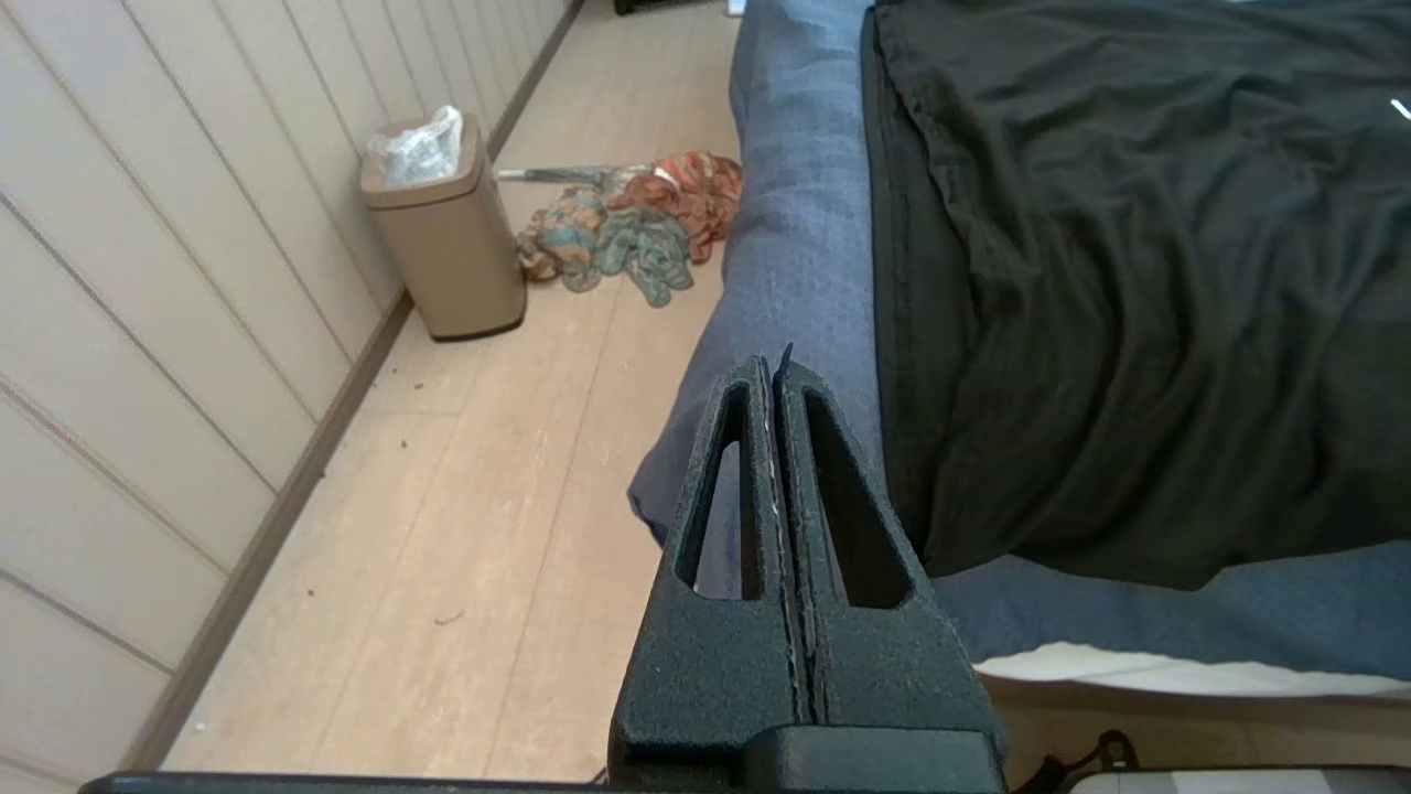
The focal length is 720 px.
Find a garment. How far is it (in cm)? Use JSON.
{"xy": [1143, 255], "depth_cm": 36.0}
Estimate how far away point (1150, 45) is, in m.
0.486
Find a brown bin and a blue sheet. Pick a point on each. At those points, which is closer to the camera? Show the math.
Brown bin: pixel (443, 222), depth ≈ 111.6 cm
Blue sheet: pixel (1310, 613), depth ≈ 39.0 cm
Comparison: 39.0 < 111.6
Answer: blue sheet
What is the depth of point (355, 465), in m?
1.166
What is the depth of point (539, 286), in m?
1.402
